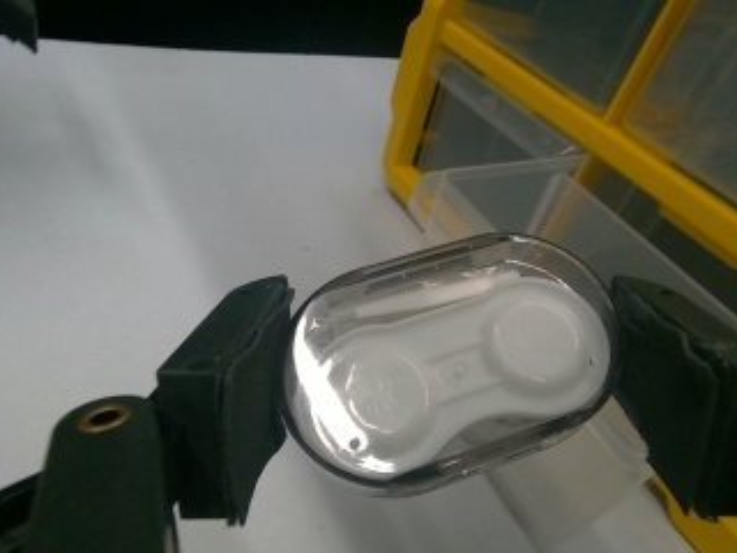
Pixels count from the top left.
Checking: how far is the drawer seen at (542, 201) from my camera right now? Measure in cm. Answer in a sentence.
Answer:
The camera's distance to the drawer seen at (542, 201) comes out to 22.3 cm.
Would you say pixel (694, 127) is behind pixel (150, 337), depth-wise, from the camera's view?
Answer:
nope
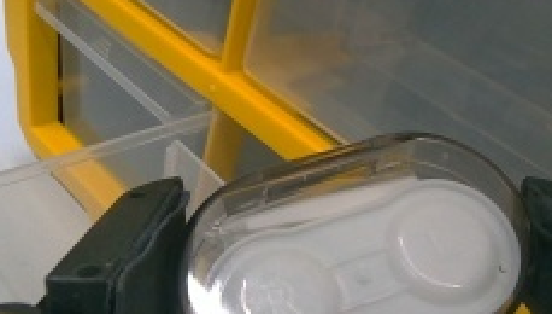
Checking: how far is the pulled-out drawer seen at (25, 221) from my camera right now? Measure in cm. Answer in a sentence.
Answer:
The camera's distance to the pulled-out drawer seen at (25, 221) comes out to 26.9 cm.
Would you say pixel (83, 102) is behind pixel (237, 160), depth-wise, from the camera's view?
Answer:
yep
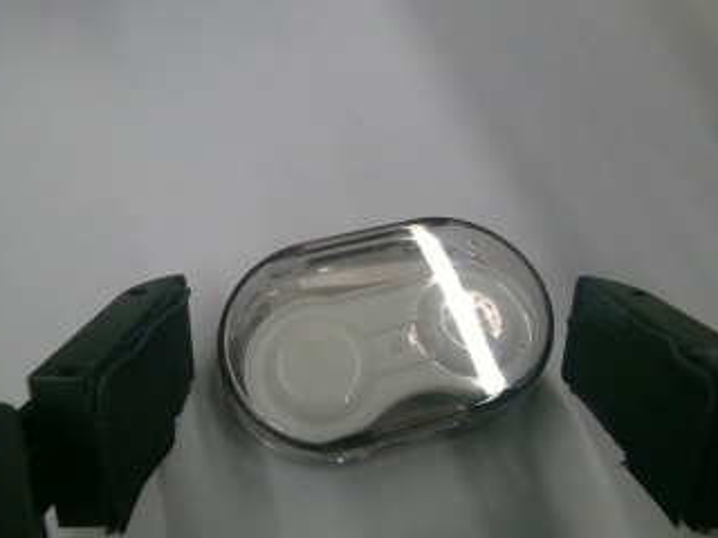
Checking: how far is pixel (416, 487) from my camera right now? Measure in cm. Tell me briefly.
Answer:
The camera's distance to pixel (416, 487) comes out to 9.5 cm.
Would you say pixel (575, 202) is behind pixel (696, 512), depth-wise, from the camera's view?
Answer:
yep
